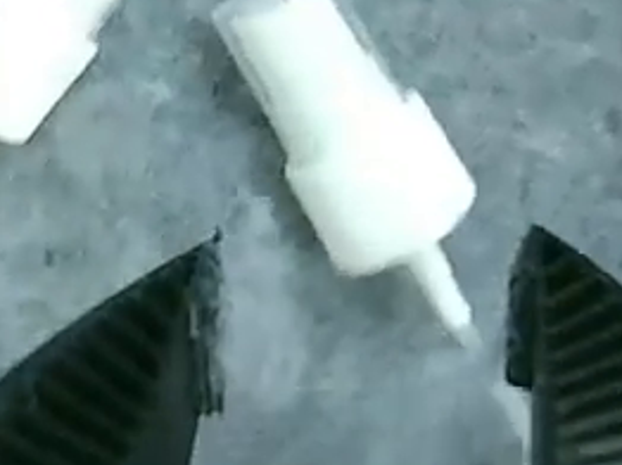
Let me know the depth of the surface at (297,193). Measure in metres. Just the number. 0.156
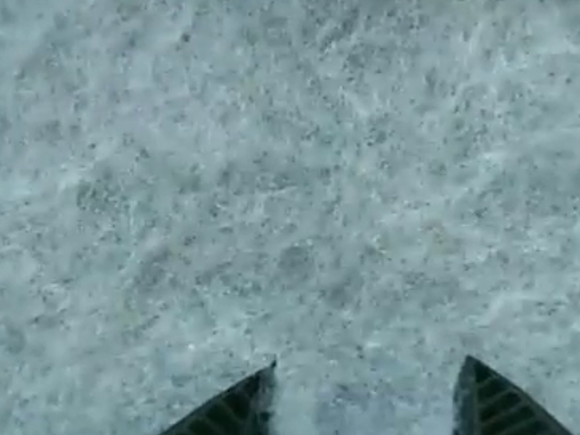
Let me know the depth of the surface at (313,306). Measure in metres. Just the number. 0.134
